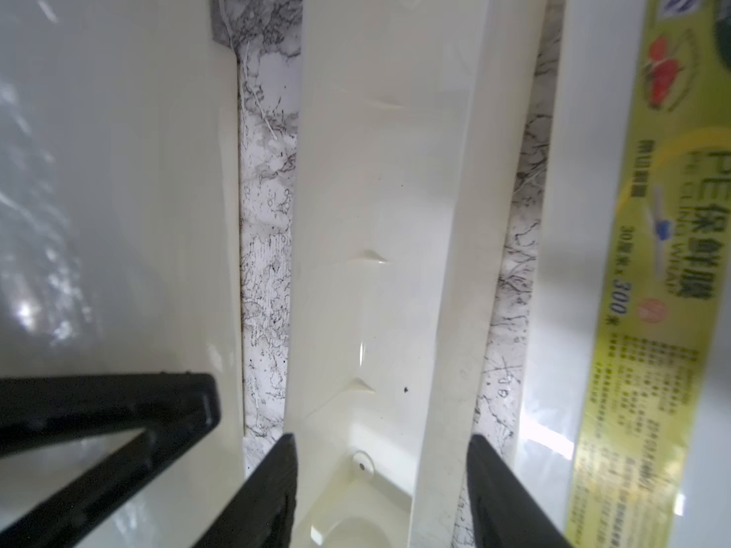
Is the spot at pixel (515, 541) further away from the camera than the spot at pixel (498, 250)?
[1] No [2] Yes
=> [1]
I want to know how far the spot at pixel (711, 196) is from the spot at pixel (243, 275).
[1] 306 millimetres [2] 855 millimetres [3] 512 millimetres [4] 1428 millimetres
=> [1]
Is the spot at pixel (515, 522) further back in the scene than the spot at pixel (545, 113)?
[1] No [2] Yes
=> [1]
